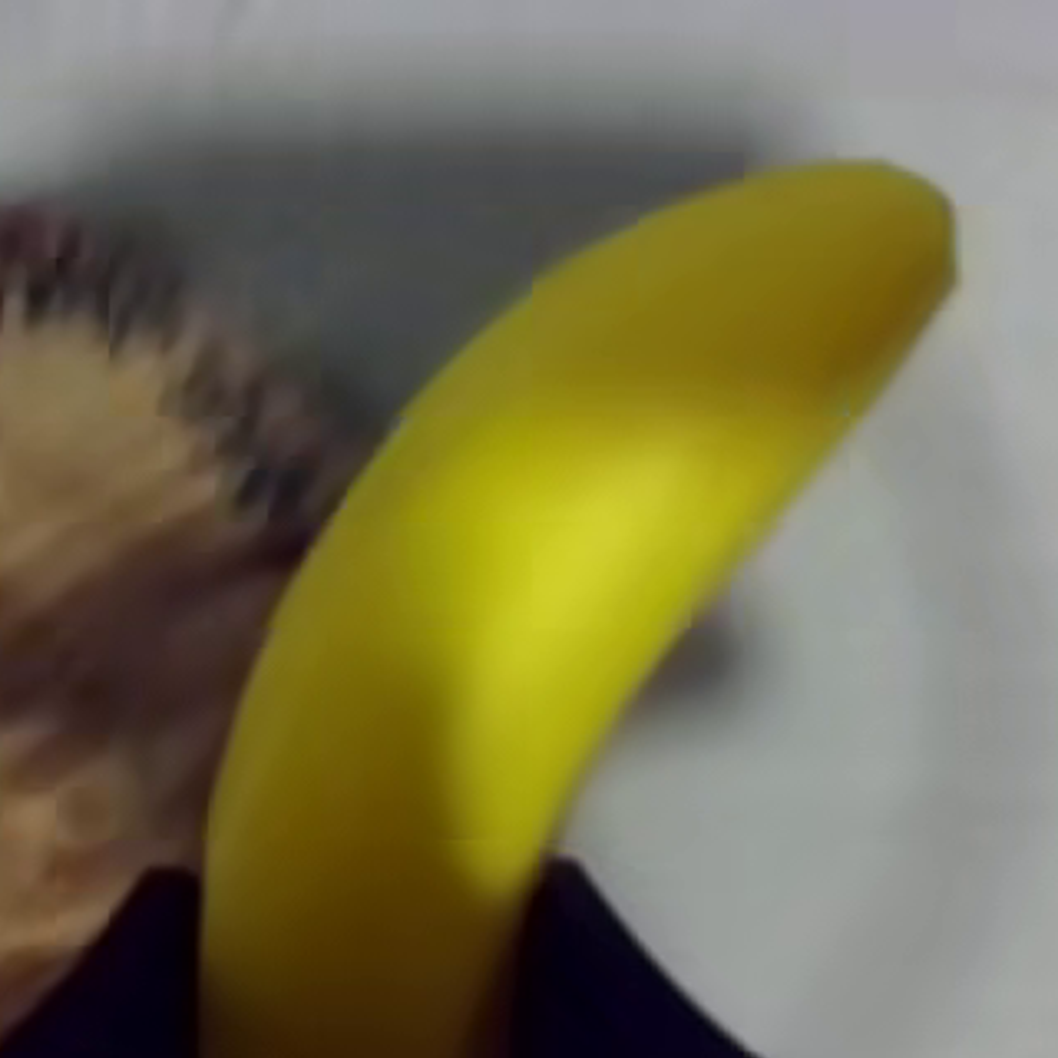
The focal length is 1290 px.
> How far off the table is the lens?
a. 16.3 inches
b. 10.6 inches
b
